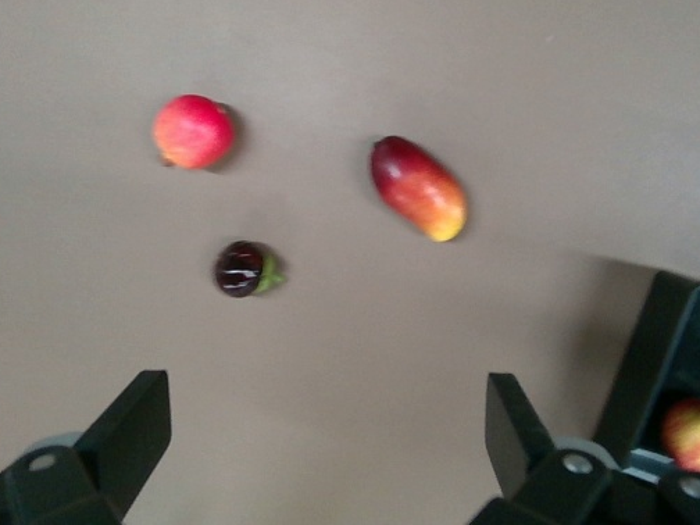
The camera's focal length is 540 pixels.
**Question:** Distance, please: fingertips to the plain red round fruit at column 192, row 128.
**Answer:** 441 millimeters

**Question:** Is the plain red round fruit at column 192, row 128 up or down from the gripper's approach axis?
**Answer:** up

